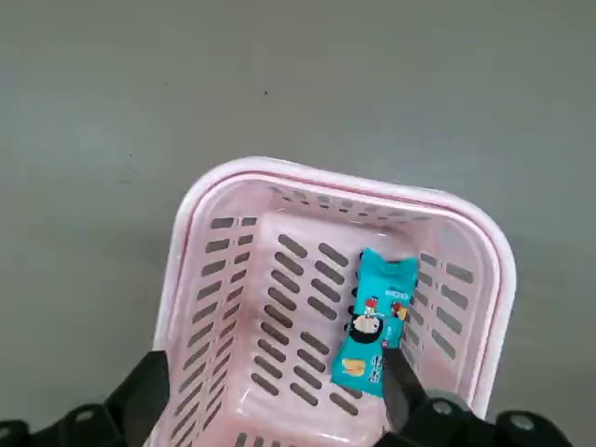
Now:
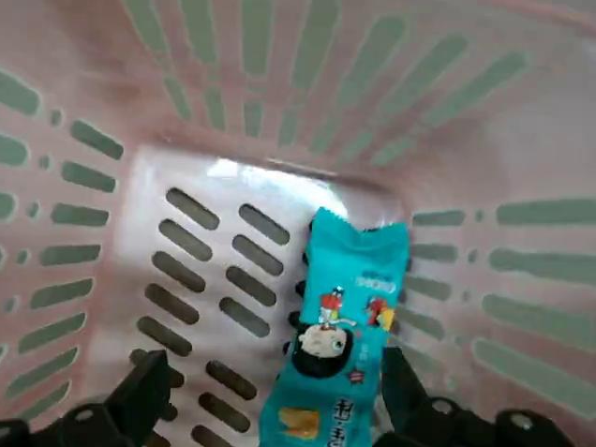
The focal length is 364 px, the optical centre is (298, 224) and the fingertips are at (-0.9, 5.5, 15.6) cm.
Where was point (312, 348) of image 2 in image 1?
[360, 327]
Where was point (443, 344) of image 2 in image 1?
[423, 329]
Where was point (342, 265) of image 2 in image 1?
[378, 282]
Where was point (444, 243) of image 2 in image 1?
[429, 274]
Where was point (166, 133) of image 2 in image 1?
[279, 206]
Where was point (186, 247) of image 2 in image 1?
[289, 268]
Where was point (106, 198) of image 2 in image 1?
[249, 245]
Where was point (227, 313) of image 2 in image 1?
[312, 305]
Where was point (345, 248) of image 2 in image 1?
[380, 272]
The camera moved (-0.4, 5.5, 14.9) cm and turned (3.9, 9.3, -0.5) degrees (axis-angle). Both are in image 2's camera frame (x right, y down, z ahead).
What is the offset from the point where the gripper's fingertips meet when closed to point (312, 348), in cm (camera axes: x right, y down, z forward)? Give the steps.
Match in image 1: (360, 327)
Lens distortion: small, but the point shifts too little to triangulate reliably
Estimated depth ~ 17.5 cm
Right of the camera = (x - centre x) * depth / focal length = (312 - 298) * 17.5 / 364 = 0.7 cm
Down from the camera = (y - centre y) * depth / focal length = (348 - 224) * 17.5 / 364 = 6.0 cm
From the fingertips = (right, down, depth) - fingertips = (0.7, 6.0, 17.5) - (-0.9, 5.5, 15.6) = (1.6, 0.5, 1.9) cm
Between the fingers? no
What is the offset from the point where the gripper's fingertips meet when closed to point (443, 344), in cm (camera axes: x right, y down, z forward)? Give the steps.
Match in image 1: (423, 329)
Lens distortion: small
Without the rotation = (423, 329) rotated by (-3.9, -9.3, 0.5) degrees = (361, 352)
Disparity in x = 361 - 443 = -82 px
Pixels from centre = 361 - 298 = 63 px
Depth = (focal length * move right - pixels from centre * move ahead) / disparity = (364 * (-0.4) - 63 * 14.9) / (-82) = (-145.6 - 938.7) / (-82) = -1084.3 / (-82) = 13.2 cm
Right of the camera = (x - centre x) * depth / focal length = (443 - 298) * 13.2 / 364 = 5.3 cm
Down from the camera = (y - centre y) * depth / focal length = (344 - 224) * 13.2 / 364 = 4.4 cm
From the fingertips = (right, down, depth) - fingertips = (5.3, 4.4, 13.2) - (-0.9, 5.5, 15.6) = (6.2, -1.1, -2.4) cm
Between the fingers? no
